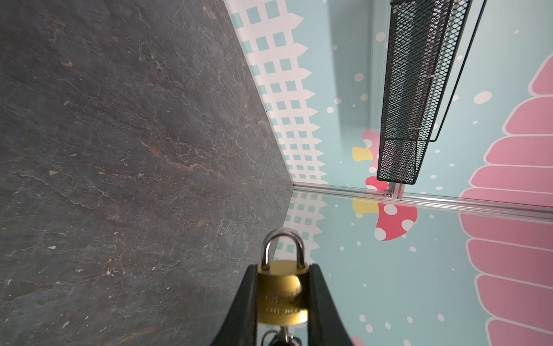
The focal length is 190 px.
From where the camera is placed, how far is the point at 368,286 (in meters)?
0.642

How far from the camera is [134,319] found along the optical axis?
29.1 centimetres

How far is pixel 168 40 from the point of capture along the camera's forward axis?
0.316 meters

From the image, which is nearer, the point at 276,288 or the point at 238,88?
the point at 276,288

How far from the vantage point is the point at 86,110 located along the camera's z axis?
0.751 feet

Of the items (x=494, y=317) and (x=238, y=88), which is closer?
(x=238, y=88)

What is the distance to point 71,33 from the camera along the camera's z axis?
0.214m

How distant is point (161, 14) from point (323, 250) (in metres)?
0.779

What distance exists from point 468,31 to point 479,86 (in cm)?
14.6

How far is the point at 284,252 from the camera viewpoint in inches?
31.09

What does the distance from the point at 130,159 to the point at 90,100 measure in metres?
0.079

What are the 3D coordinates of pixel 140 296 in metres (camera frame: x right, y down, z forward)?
(-0.216, 0.187, 0.298)

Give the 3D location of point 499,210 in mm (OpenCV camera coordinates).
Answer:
(741, 138, 650)

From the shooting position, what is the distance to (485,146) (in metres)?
0.540

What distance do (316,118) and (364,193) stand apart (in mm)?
396

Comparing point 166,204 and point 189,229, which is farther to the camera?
point 189,229

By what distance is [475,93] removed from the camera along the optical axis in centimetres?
45.4
